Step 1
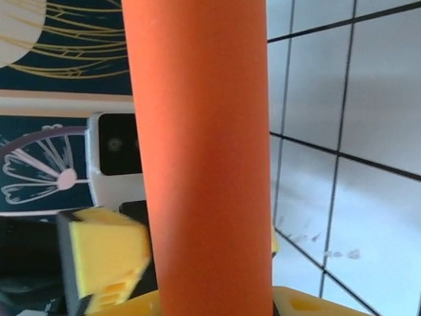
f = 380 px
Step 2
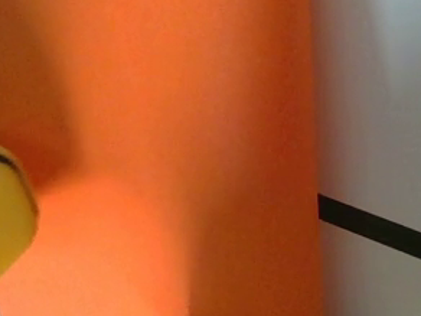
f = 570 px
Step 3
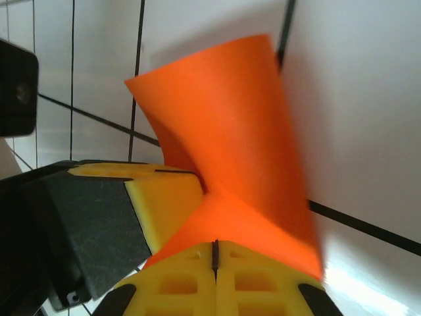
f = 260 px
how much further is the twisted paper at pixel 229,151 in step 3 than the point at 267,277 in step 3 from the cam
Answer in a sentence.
From the camera, the twisted paper at pixel 229,151 in step 3 is more distant than the point at 267,277 in step 3 by 0.046 m.

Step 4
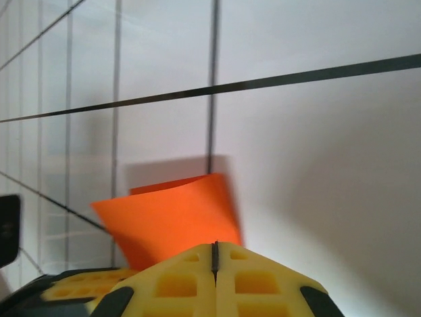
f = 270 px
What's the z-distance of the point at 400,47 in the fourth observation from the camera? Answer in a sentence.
The estimated depth of the point at 400,47 in the fourth observation from the camera is 0.081 m.

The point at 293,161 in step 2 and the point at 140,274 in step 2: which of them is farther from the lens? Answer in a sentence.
Of the two, the point at 293,161 in step 2 and the point at 140,274 in step 2, the farther is the point at 140,274 in step 2.

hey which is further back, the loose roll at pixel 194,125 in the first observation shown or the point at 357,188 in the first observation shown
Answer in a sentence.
Comparing the loose roll at pixel 194,125 in the first observation shown with the point at 357,188 in the first observation shown, the object at greater depth is the point at 357,188 in the first observation shown.

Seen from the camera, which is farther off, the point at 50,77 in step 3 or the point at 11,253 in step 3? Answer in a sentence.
Out of the point at 50,77 in step 3 and the point at 11,253 in step 3, the one further from the camera is the point at 50,77 in step 3.

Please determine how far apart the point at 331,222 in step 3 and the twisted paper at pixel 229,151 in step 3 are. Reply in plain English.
Straight-line distance, the point at 331,222 in step 3 to the twisted paper at pixel 229,151 in step 3: 0.050 m.

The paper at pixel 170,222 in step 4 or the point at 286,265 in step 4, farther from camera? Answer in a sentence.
Between the paper at pixel 170,222 in step 4 and the point at 286,265 in step 4, the more distant from the lens is the paper at pixel 170,222 in step 4.

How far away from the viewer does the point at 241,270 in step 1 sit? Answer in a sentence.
The camera depth at the point at 241,270 in step 1 is 0.064 m.

